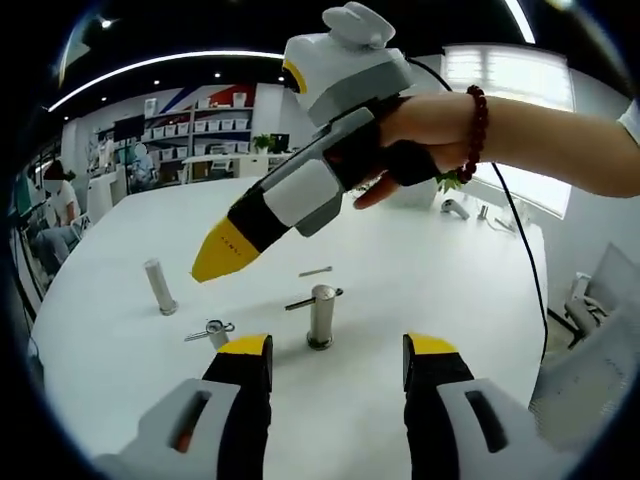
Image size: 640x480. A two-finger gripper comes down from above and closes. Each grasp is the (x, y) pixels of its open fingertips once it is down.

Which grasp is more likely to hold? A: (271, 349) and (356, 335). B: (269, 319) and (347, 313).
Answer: B

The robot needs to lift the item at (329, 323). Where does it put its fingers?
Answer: [[290, 333], [337, 309]]

